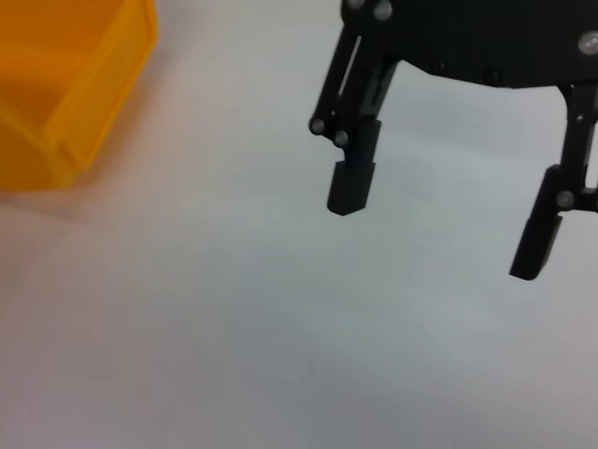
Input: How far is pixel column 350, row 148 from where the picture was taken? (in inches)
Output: It's about 7.5 in away.
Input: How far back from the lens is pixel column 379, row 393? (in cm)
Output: It's about 25.3 cm away.
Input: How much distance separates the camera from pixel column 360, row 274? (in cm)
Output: 28.6 cm from the camera.
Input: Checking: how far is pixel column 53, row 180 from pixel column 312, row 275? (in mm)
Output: approx 135 mm
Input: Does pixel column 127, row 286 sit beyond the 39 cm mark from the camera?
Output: No.
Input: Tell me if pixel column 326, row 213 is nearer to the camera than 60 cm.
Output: Yes.
